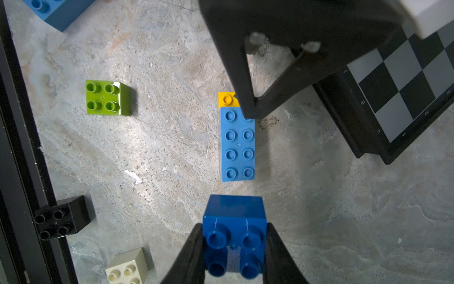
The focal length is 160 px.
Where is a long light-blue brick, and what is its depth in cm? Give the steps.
Pixel: (237, 145)
Edge pixels: (221, 144), (255, 144)
Span in the image = 255 - 221 = 34 px
Real span ≈ 3.0 cm
Distance = focal length * real span / span in the image = 160 * 3.0 / 34 = 14.1 cm
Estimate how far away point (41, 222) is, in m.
0.163
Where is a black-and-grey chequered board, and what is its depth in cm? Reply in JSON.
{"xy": [405, 86], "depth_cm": 19.1}
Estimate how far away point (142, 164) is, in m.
0.189
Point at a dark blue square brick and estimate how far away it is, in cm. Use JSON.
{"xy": [234, 236], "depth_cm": 7.8}
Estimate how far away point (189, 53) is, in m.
0.183
